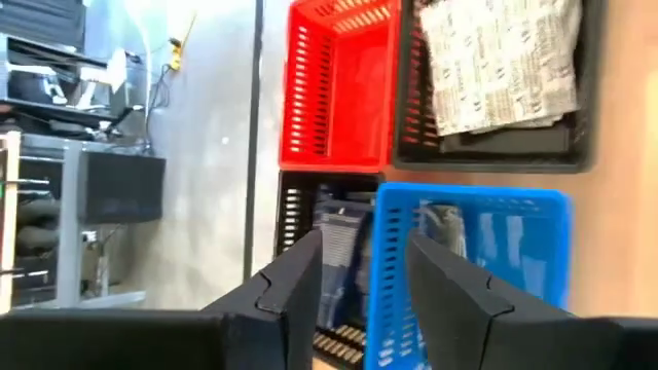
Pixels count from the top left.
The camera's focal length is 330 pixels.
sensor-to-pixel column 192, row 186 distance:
218 centimeters
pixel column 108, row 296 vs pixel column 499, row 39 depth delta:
235 centimeters
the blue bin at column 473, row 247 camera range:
24 centimeters
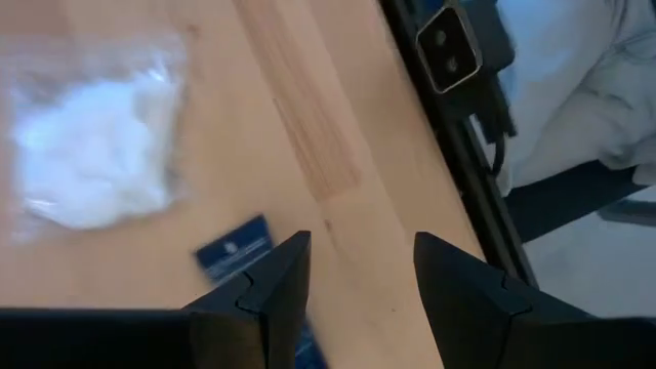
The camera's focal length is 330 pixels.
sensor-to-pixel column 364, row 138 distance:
22 centimeters
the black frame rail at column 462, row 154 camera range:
22 centimeters
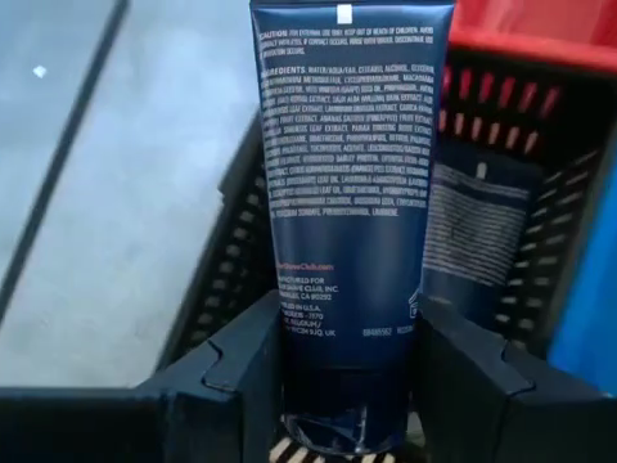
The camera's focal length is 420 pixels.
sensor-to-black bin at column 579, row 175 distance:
13 centimeters
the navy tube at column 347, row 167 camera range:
8 centimeters
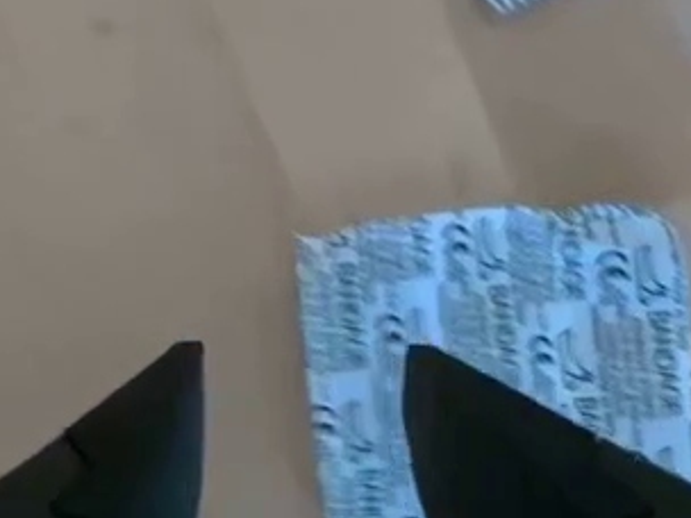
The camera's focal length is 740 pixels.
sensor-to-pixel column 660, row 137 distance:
17 centimeters
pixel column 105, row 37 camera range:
16 centimeters
